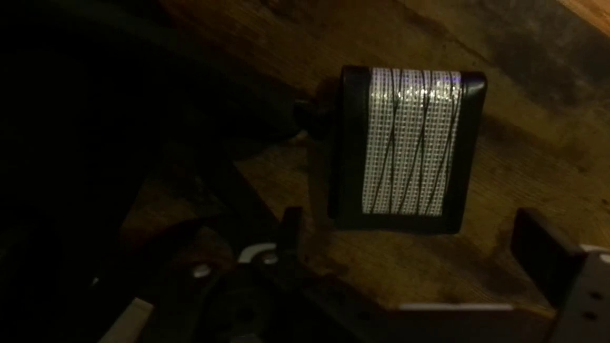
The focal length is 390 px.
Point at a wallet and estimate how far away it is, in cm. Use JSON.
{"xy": [408, 147], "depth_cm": 24.8}
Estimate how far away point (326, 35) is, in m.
0.255
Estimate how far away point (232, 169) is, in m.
0.289
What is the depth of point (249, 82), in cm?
19.5
